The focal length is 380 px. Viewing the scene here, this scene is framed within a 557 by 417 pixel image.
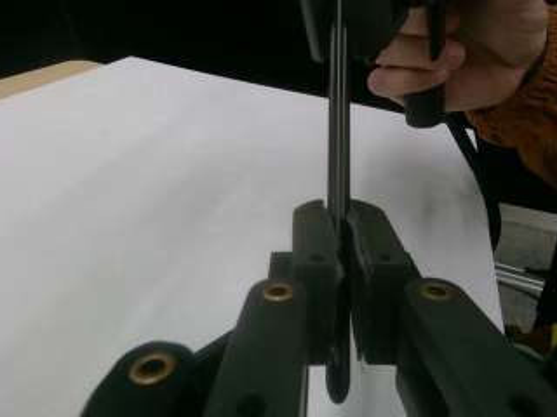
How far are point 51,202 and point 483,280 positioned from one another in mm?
308

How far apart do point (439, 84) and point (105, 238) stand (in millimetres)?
224

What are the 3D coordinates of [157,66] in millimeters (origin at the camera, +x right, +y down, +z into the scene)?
(-171, -202, 545)

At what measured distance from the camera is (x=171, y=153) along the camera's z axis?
1.153 feet

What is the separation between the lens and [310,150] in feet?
1.25

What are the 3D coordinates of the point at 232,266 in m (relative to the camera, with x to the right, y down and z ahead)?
(-0.029, 0.037, 0.242)

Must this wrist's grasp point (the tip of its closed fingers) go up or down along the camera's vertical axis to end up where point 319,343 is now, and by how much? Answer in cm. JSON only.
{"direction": "down", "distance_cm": 2.0}

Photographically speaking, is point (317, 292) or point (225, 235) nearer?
point (317, 292)

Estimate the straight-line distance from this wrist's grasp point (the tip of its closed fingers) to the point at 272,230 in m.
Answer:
0.16

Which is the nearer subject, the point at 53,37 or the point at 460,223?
the point at 460,223

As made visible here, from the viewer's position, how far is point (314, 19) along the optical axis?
0.11 meters

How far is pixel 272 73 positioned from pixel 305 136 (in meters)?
0.72

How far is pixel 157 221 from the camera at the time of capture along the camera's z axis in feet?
0.89

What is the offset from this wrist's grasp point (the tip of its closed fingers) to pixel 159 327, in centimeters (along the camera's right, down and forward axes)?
(-7.9, 5.5, 8.9)

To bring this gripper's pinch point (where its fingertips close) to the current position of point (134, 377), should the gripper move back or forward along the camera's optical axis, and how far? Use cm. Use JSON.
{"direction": "back", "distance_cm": 5.8}

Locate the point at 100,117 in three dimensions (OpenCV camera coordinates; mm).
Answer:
(-184, -95, 399)

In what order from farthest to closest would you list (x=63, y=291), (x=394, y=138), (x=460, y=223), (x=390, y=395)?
(x=394, y=138)
(x=460, y=223)
(x=63, y=291)
(x=390, y=395)

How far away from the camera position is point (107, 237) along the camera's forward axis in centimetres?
25.5

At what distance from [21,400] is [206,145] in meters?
0.25

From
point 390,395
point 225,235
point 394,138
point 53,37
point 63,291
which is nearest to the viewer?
point 390,395

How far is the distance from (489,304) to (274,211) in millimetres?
162

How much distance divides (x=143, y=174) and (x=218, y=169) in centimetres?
6.2

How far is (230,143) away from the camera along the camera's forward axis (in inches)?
14.92

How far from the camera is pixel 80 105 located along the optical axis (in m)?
0.42

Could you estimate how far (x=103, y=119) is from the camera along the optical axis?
398 millimetres

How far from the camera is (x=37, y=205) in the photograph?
274 mm

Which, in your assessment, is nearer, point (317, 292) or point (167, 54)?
point (317, 292)
